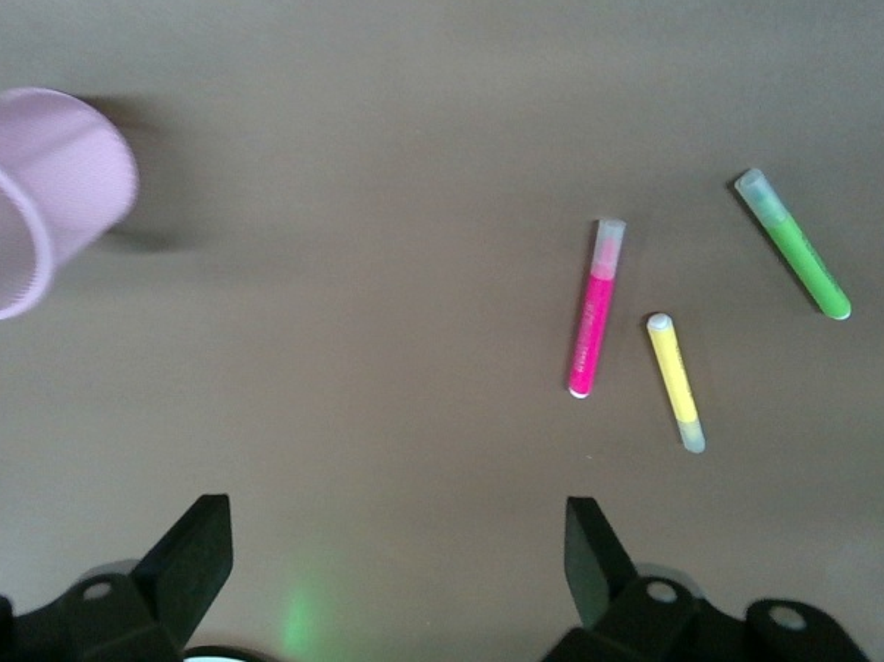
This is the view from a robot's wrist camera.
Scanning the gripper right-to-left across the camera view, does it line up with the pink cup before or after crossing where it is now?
after
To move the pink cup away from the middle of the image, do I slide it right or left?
left
